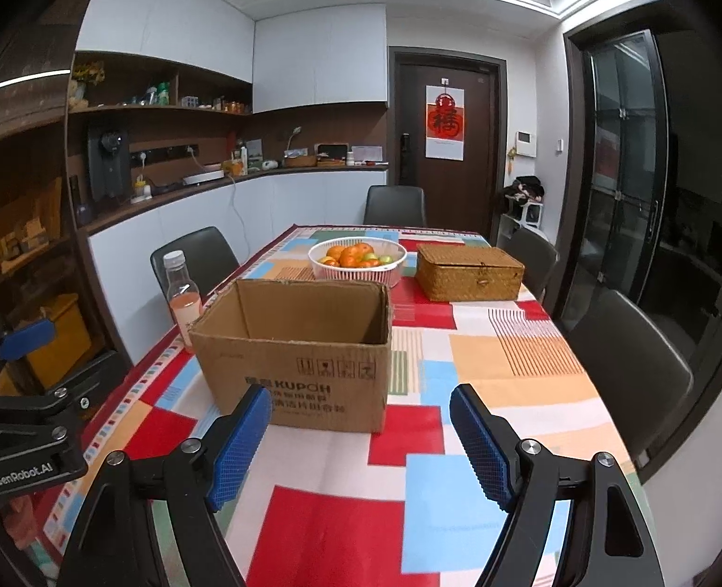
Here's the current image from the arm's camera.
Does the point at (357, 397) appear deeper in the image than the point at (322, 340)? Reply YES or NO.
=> NO
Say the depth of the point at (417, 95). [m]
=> approximately 2.03 meters
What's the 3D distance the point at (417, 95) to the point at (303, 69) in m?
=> approximately 0.98 meters
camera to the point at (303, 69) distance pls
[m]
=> approximately 1.62 meters
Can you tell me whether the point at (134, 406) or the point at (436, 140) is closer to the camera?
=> the point at (134, 406)
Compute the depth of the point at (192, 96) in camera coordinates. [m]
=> approximately 1.40 meters
